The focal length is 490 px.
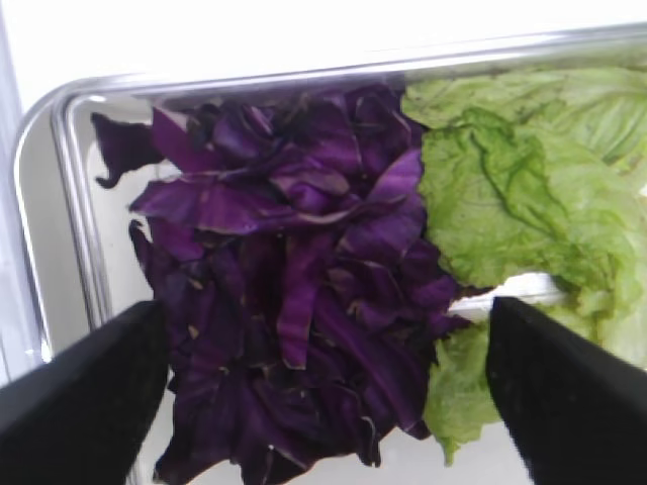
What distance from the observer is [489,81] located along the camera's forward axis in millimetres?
146

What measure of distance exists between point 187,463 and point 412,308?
8.9cm

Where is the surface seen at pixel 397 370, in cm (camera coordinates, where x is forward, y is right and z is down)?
(16.6, 2.4, 5.0)

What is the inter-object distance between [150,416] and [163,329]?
0.019 meters

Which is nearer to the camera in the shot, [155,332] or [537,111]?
[155,332]

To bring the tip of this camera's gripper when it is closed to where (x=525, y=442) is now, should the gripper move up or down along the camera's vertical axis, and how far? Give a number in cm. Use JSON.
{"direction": "down", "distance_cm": 1.8}

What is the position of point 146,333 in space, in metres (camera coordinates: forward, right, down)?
(0.106, -0.038, 0.025)

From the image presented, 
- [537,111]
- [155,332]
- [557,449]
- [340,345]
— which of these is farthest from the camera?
[340,345]

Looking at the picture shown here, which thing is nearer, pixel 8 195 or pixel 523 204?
pixel 523 204

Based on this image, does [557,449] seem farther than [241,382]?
No

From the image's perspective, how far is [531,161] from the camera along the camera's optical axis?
146 mm

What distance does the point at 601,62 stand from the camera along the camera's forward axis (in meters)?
0.148

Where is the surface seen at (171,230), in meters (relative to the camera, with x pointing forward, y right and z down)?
(0.154, -0.048, 0.004)

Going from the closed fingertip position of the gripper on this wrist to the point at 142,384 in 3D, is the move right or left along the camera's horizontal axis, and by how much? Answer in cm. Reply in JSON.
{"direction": "left", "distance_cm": 4.0}

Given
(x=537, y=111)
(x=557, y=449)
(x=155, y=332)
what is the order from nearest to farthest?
(x=557, y=449)
(x=155, y=332)
(x=537, y=111)

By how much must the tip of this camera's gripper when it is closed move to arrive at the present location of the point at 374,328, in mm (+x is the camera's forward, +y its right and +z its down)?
(38, 15, 7)

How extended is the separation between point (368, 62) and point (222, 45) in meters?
0.056

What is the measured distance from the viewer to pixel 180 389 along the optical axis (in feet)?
0.540

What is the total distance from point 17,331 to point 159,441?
0.215ft

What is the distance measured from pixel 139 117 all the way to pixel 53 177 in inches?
1.48

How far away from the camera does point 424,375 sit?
6.37 inches

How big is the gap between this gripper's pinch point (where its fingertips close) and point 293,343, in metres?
0.043

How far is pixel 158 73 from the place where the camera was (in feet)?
0.550

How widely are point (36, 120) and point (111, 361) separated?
89 mm

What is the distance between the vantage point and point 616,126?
0.155 metres

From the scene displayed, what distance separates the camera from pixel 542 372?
0.094 meters

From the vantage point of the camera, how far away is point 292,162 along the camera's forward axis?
0.142m
